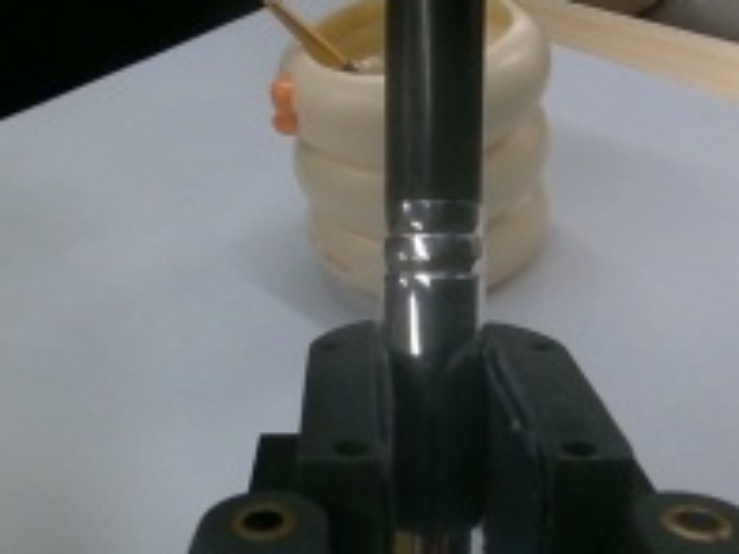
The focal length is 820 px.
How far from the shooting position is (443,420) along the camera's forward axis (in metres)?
0.08

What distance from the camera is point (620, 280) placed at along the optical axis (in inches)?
13.05

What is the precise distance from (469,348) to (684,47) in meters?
0.51

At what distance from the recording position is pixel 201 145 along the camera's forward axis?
1.579 ft

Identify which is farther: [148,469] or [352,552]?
[148,469]

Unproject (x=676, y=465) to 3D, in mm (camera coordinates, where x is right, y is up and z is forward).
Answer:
(98, -60, 258)

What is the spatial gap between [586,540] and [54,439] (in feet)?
0.91

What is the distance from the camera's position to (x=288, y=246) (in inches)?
15.17

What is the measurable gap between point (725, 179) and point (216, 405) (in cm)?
24.7

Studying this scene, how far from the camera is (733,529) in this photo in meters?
0.07

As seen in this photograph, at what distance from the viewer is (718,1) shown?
5.200 ft

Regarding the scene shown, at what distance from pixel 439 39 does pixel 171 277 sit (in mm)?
317

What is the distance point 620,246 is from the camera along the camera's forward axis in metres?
0.35

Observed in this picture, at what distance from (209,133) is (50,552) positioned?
286 millimetres

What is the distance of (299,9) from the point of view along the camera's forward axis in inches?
24.72

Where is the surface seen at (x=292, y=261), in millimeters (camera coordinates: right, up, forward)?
(-35, 6, 376)

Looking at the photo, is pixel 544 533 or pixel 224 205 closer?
pixel 544 533

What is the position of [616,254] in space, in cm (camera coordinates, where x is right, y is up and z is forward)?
(10.3, 0.9, 34.6)

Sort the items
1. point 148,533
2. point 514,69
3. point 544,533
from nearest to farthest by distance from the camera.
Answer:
1. point 544,533
2. point 148,533
3. point 514,69

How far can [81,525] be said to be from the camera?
10.76 inches

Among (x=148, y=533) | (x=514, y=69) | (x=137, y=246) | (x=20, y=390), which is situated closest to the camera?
(x=148, y=533)

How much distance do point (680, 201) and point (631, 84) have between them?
0.12 meters

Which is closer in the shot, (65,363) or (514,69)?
(514,69)
